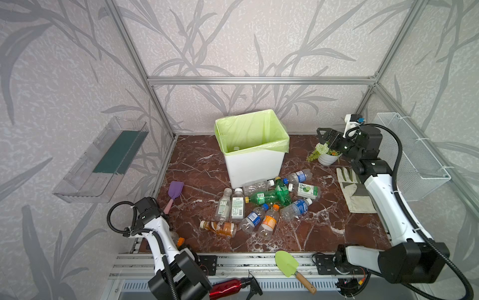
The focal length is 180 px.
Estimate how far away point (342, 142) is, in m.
0.660
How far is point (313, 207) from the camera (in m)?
0.914
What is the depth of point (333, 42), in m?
0.855
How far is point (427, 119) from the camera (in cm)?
72.2
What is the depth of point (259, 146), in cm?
75.8
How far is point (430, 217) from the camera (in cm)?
70.2
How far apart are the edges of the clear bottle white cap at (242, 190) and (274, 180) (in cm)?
17.4
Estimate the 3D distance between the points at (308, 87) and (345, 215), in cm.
69.5
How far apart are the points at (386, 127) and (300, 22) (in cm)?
56.4
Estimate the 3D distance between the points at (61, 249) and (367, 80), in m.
1.418
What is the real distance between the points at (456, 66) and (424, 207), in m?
0.518
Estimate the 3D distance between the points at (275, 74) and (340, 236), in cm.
84.8
